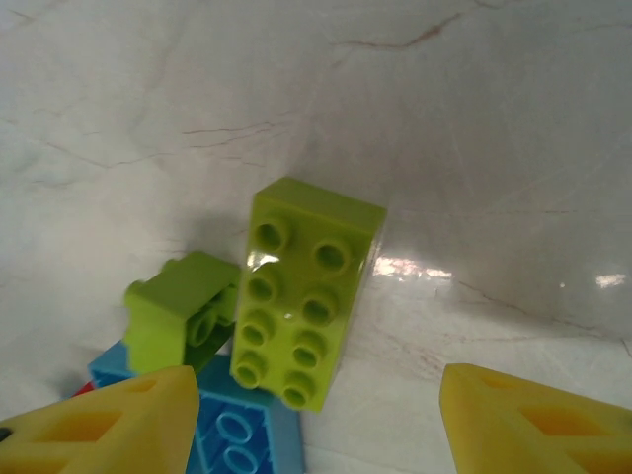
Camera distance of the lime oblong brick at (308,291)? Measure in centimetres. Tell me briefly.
Maybe 10.2cm.
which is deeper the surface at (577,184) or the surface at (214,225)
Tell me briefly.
It would be the surface at (214,225).
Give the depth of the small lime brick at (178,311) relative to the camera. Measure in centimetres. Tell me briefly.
Roughly 10.7cm.
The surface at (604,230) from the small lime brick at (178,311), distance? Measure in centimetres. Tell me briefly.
Close to 10.9cm.
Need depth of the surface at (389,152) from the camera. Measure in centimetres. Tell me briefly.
I'd say 10.0cm.
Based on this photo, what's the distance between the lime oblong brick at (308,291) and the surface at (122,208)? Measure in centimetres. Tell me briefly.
Approximately 8.2cm.
